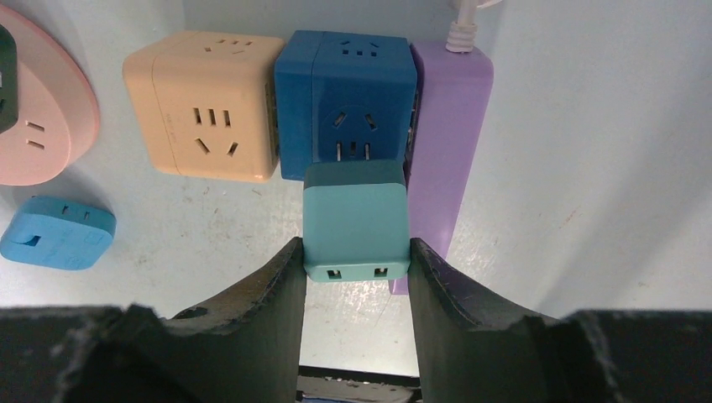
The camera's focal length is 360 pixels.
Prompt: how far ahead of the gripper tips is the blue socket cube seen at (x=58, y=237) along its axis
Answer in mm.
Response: 59 mm

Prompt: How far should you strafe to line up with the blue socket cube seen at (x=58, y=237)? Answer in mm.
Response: left 210 mm

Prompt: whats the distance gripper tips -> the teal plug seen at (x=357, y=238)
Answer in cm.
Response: 1.5 cm

